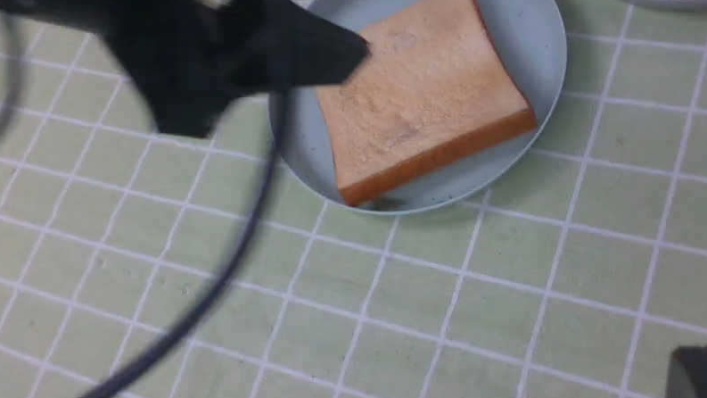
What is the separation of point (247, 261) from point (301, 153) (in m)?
0.074

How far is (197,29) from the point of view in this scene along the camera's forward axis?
275 millimetres

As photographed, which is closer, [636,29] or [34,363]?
[636,29]

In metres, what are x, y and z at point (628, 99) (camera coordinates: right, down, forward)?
(0.153, -0.056, 0.443)

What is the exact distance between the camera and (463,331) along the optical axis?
42.5cm

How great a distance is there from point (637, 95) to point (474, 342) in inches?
6.48

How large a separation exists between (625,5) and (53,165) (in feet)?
1.305

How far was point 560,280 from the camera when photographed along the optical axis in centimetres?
41.6

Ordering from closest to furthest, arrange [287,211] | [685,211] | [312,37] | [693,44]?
[312,37] → [685,211] → [693,44] → [287,211]

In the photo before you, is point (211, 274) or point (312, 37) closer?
point (312, 37)

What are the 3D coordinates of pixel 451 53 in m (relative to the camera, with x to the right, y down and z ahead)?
(0.057, -0.085, 0.472)

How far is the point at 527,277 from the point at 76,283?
0.960 ft

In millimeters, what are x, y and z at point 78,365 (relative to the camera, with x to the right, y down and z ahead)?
(-168, 102, 509)

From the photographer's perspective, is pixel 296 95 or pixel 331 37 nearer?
pixel 331 37

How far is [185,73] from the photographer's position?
10.72 inches

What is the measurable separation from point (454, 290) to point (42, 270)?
0.926ft

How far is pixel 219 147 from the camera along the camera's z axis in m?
0.536

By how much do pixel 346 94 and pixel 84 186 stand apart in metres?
0.203

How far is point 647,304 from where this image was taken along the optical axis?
39.4cm

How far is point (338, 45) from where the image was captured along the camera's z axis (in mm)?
324

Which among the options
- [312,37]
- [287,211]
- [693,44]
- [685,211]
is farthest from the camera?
[287,211]

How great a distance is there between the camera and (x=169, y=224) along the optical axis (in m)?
0.527

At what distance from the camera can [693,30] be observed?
1.462 ft
